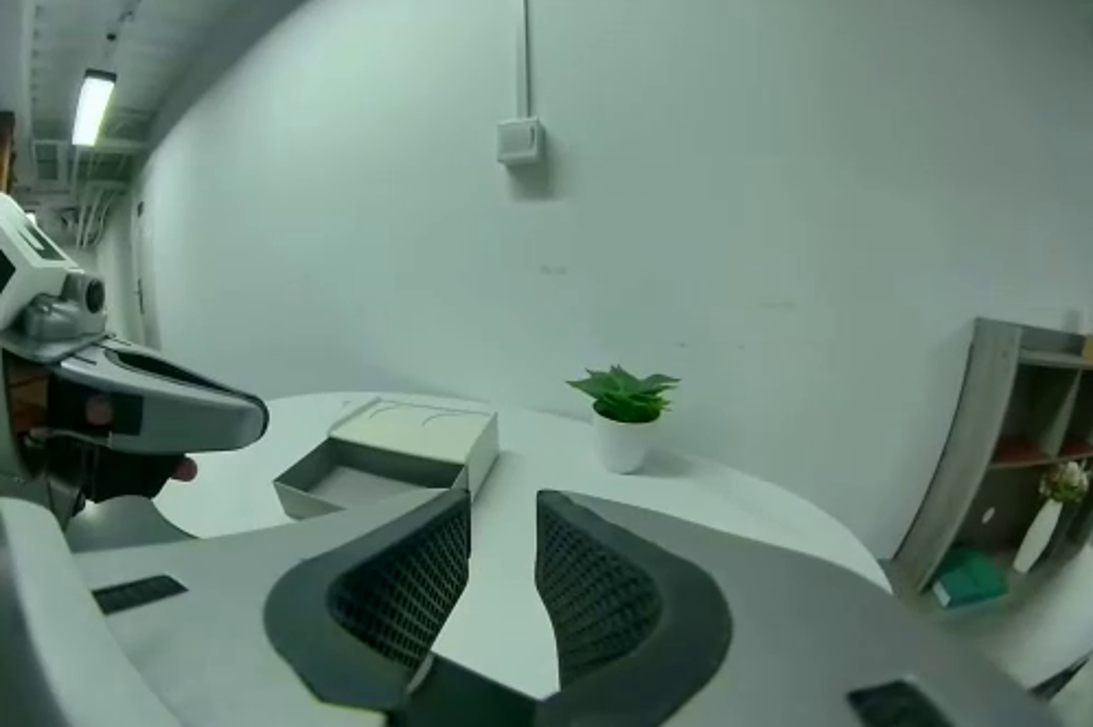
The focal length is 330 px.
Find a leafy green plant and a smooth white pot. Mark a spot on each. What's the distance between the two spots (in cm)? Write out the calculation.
Leafy green plant: at (623, 397), depth: about 48.5 cm
Smooth white pot: at (623, 445), depth: about 48.3 cm
Difference in the image plane: about 7.6 cm
Depth difference = 48.5 - 48.3 = 0.2 cm
Straight-line distance = sqrt(difference in the image plane^2 + depth difference^2) = sqrt(7.6^2 + 0.2^2) = 7.6 cm
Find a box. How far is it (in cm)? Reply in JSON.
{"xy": [390, 447], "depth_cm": 46.0}
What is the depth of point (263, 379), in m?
1.211
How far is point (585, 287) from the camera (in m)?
0.658
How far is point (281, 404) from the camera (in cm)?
74.3
